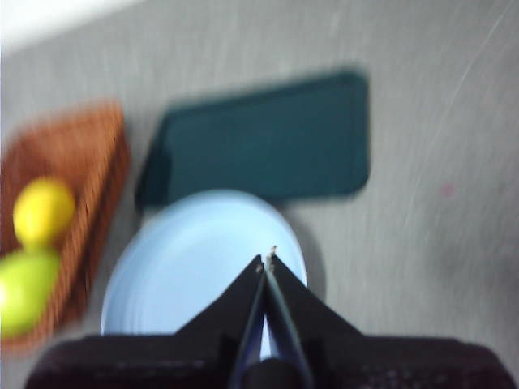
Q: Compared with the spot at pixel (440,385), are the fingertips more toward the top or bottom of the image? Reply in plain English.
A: The fingertips are nearer the top of the image than the spot at pixel (440,385).
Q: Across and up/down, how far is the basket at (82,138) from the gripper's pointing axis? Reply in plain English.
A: The alignment correction needed for the basket at (82,138) in the tool frame is 0.240 m to the left and 0.034 m down.
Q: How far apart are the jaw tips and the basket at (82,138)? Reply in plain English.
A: roughly 0.443 m
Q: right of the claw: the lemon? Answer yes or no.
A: no
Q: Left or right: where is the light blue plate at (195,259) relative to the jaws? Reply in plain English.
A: For the light blue plate, it's left.
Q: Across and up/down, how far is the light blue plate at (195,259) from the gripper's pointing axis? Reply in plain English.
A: It's 0.069 m to the left and 0.119 m down.
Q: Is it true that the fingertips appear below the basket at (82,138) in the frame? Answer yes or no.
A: Yes.
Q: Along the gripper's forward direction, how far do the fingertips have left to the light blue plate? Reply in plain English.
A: 0.208 m in the pointing direction.
